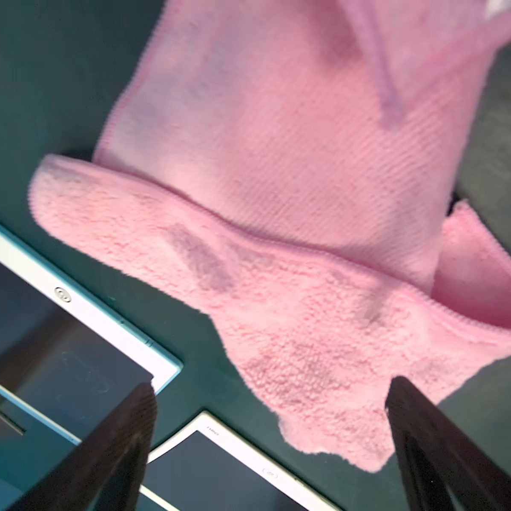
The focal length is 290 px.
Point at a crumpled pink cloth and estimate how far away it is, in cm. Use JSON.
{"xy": [299, 199], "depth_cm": 10.6}
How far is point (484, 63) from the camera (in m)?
0.076
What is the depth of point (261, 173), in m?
0.107
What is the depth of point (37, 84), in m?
0.129
